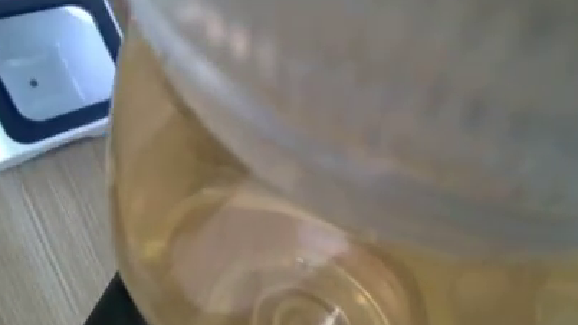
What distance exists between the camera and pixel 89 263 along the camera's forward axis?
0.34m

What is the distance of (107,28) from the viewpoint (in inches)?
12.45

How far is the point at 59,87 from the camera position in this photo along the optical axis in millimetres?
296

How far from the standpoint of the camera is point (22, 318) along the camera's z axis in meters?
0.31

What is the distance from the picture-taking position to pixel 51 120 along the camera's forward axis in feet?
0.95

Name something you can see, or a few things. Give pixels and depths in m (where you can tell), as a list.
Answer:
- scanner [26,68]: 0.286 m
- bottle [414,212]

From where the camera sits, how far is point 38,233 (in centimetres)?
32.6

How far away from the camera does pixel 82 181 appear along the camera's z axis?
0.35 metres

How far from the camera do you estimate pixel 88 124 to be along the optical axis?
300 mm
